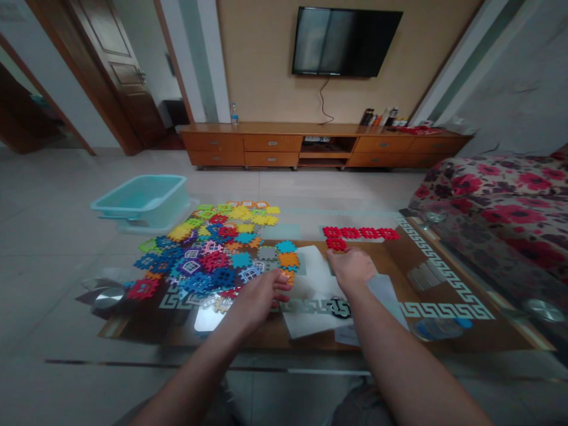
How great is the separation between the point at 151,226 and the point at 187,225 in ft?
0.316

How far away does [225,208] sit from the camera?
0.659 metres

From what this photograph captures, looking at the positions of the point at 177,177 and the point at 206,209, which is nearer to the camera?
the point at 177,177

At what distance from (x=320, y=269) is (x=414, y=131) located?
6.448 feet

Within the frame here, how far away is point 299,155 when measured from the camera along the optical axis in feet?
5.766

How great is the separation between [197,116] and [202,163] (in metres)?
0.582

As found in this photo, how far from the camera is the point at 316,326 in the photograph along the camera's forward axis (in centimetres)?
52.8

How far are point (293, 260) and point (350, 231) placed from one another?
23.4cm

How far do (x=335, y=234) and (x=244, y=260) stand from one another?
295 mm

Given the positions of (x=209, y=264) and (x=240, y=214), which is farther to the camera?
(x=240, y=214)

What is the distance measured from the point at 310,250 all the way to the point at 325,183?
1.216 metres

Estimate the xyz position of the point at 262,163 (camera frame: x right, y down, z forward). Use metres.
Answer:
(-0.213, -0.651, 1.801)

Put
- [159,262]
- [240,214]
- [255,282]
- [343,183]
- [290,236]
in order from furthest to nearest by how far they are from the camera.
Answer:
[343,183], [240,214], [290,236], [159,262], [255,282]

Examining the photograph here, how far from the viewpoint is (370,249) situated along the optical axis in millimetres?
994

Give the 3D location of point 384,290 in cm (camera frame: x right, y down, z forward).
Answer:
(40.2, 41.0, 77.1)

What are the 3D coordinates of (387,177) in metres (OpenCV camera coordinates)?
(1.070, -0.493, 1.981)

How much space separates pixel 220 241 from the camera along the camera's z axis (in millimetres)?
511

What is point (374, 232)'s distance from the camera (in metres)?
0.610

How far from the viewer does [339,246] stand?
21.14 inches

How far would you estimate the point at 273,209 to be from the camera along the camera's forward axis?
67.8cm

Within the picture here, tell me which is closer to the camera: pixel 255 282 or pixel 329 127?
pixel 255 282

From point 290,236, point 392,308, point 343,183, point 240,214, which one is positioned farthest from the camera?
point 343,183

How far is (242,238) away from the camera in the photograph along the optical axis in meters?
0.520
